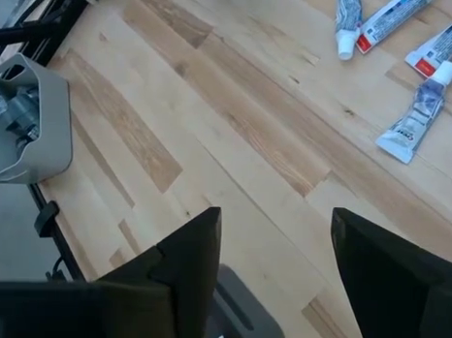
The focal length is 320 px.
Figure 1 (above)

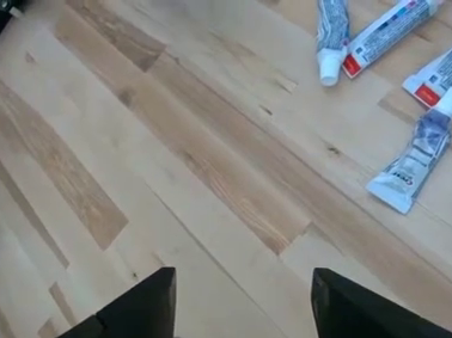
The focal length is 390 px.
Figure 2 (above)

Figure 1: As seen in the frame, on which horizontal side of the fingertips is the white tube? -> right
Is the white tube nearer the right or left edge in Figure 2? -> right
